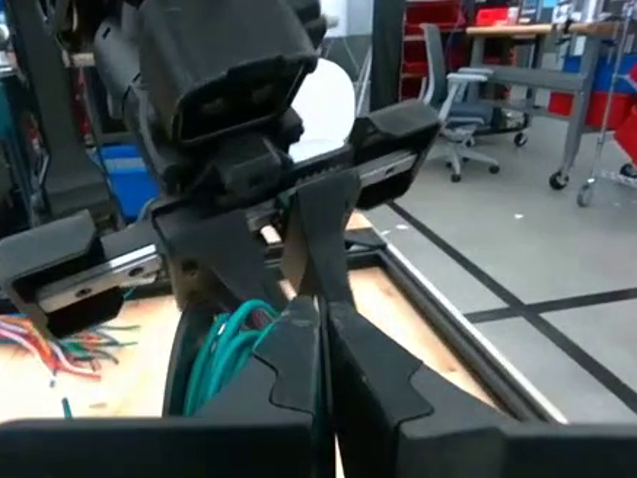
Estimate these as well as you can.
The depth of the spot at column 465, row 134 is 342 centimetres.
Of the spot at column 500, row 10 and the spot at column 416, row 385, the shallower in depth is the spot at column 416, row 385.
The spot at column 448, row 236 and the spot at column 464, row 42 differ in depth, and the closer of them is the spot at column 448, row 236.
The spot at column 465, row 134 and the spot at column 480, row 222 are 98 centimetres apart.
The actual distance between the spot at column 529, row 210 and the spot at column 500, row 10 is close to 169 centimetres.
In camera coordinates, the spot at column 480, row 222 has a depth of 269 centimetres.
